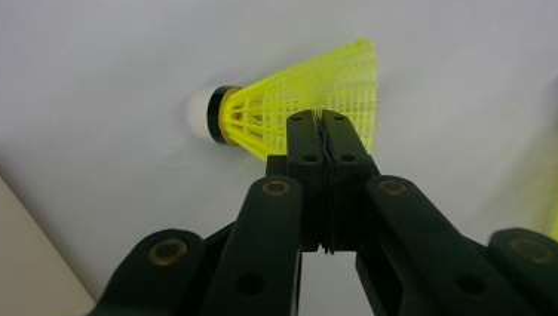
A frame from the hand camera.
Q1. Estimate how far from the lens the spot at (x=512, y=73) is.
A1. Along the camera's viewing axis, the spot at (x=512, y=73) is 15.5 centimeters out.

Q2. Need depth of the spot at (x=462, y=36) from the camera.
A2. Measured from the camera, the spot at (x=462, y=36) is 15.7 centimeters away.

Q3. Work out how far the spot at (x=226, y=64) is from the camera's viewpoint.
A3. Seen from the camera, the spot at (x=226, y=64) lies at a depth of 16.3 centimeters.

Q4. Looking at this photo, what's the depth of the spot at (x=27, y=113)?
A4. Seen from the camera, the spot at (x=27, y=113) lies at a depth of 16.8 centimeters.

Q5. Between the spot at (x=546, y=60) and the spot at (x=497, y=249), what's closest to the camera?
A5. Measured from the camera, the closer of the spot at (x=546, y=60) and the spot at (x=497, y=249) is the spot at (x=497, y=249).

